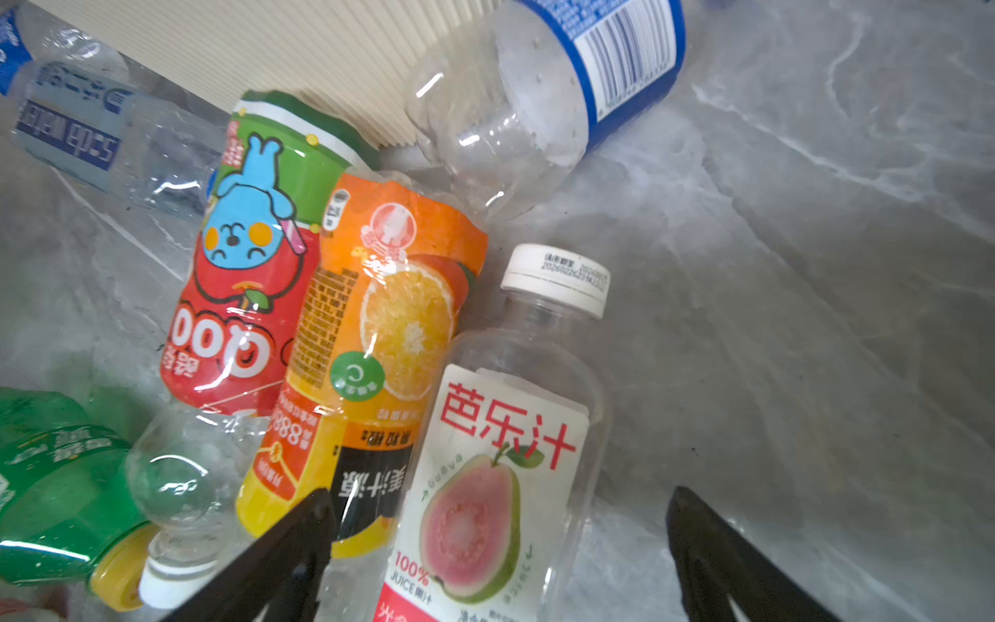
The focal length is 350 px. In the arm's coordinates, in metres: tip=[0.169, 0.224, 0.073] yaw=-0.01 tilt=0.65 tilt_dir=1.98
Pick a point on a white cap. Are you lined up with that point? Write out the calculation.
White cap: pixel (547, 270)
Spot straight below the gripper: (510, 484)
Gap right in the picture ≈ 0.012 m
Gap up in the picture ≈ 0.065 m
Picture right, in the arm's axes = (cos(yaw), sin(yaw)) = (cos(-0.01), sin(-0.01)) = (1.000, -0.010)
Picture up, in the arm's axes = (-sin(yaw), cos(yaw)) = (0.010, 1.000)
Move = gap right * picture right + gap up * picture up = 0.012 * (1.000, -0.010) + 0.065 * (0.010, 1.000) = (0.013, 0.065) m
Goal = tip + move = (0.169, 0.224) + (0.013, 0.065) = (0.182, 0.289) m
Length of the move = sqrt(0.013^2 + 0.065^2) = 0.066 m
Lined up (within 0.02 m)? 0.066 >= 0.02, so no
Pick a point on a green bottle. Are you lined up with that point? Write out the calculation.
Green bottle: pixel (95, 529)
Spot straight below the gripper: (510, 484)
Gap right in the picture ≈ -0.203 m
Gap up in the picture ≈ -0.037 m
Picture right, in the arm's axes = (cos(yaw), sin(yaw)) = (cos(-0.01), sin(-0.01)) = (1.000, -0.010)
Picture up, in the arm's axes = (-sin(yaw), cos(yaw)) = (0.010, 1.000)
Move = gap right * picture right + gap up * picture up = -0.203 * (1.000, -0.010) + (-0.037) * (0.010, 1.000) = (-0.203, -0.035) m
Goal = tip + move = (0.169, 0.224) + (-0.203, -0.035) = (-0.034, 0.189) m
Length of the move = sqrt((-0.203)^2 + (-0.035)^2) = 0.206 m
Lined up (within 0.02 m)? 0.206 >= 0.02, so no
